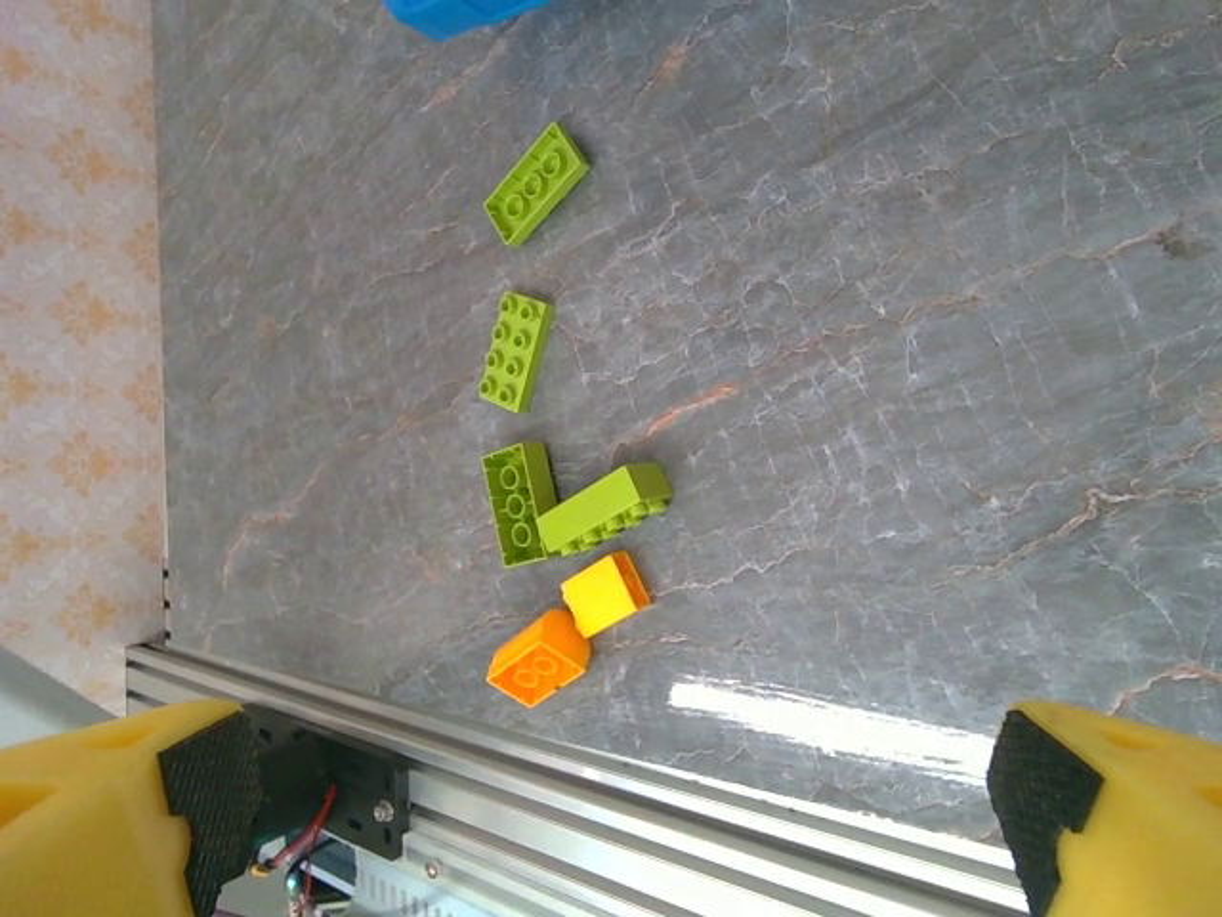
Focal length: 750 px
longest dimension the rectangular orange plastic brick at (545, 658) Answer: About 53 millimetres, I think.
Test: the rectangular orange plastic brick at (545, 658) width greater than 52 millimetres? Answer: no
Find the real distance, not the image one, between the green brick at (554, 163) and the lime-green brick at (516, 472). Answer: Looks like 169 millimetres.
